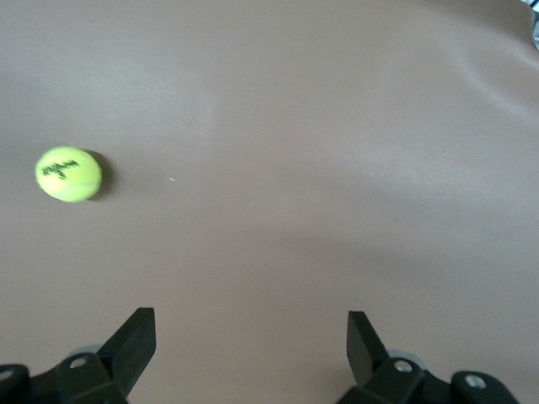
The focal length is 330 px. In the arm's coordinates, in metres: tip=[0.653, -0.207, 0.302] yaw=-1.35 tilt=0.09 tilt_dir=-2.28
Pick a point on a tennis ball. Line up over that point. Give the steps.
Tennis ball: at (68, 172)
Spot straight below the gripper: (252, 214)
Offset right in the image ≈ -0.217 m
Offset up in the image ≈ 0.070 m
Image right, in the arm's axes = (cos(yaw), sin(yaw)) = (cos(-1.35), sin(-1.35)) = (0.219, -0.976)
Image up, in the arm's axes = (-sin(yaw), cos(yaw)) = (0.976, 0.219)
Move = offset right × image right + offset up × image up = -0.217 × (0.219, -0.976) + 0.070 × (0.976, 0.219) = (0.021, 0.227) m
Target = tip + move = (0.653, -0.207) + (0.021, 0.227) = (0.674, 0.020) m
Distance to move = √(0.021² + 0.227²) = 0.228 m
Lined up to begin with (within 0.02 m)? 0.228 ≥ 0.02, so no
